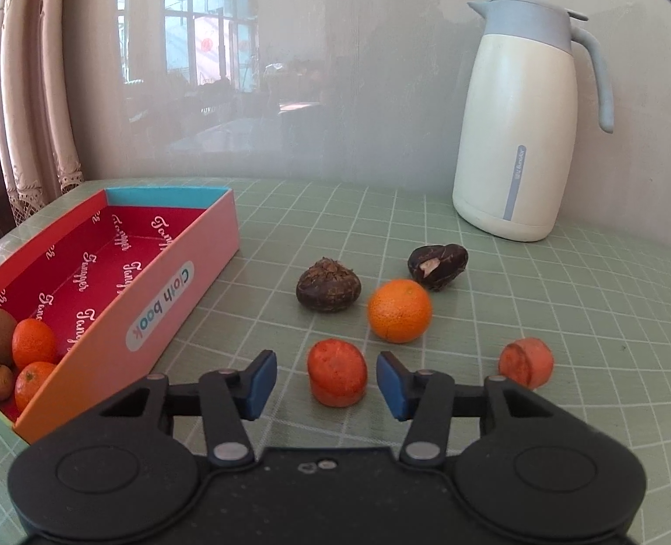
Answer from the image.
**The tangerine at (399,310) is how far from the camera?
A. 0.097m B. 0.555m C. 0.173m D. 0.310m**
C.

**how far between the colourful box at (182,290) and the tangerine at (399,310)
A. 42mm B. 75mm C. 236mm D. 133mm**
D.

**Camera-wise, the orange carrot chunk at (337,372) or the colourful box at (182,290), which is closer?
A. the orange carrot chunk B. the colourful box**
A.

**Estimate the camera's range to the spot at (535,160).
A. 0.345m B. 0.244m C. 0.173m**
B.

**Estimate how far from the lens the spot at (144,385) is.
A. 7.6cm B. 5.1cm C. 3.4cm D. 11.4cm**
A.

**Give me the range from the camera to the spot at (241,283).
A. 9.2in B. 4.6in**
A.

